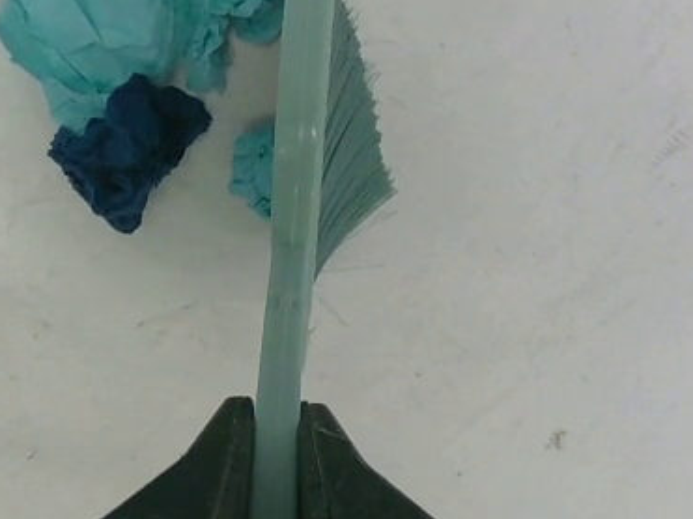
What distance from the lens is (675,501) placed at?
1.325ft

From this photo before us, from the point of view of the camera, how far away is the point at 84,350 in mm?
259

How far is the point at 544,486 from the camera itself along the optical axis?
365 mm

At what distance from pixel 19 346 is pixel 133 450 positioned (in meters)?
0.063

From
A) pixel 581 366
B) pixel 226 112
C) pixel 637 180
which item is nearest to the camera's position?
pixel 226 112

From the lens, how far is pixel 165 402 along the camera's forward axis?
278mm

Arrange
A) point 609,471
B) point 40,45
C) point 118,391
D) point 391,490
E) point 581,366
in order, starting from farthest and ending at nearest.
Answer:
point 609,471
point 581,366
point 118,391
point 40,45
point 391,490

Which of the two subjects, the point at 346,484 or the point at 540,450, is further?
the point at 540,450

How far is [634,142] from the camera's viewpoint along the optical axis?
11.92 inches

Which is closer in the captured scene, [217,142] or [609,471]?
[217,142]

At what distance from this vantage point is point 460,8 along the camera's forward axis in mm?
259

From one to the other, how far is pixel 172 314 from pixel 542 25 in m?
0.167

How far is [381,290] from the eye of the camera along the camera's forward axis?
291 millimetres

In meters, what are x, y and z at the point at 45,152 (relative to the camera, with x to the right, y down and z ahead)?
(-0.096, -0.034, 0.230)

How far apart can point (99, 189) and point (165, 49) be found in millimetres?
47

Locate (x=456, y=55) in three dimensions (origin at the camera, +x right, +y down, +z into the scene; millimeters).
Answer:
(38, -70, 265)

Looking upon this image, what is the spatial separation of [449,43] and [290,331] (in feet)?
0.546

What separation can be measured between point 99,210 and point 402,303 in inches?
4.91

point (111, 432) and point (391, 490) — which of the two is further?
point (111, 432)

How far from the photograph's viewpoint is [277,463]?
0.118 m

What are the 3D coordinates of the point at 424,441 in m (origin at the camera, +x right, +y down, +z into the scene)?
(0.035, 0.082, 0.329)

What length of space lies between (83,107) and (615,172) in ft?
0.673

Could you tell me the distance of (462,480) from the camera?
34.6 cm
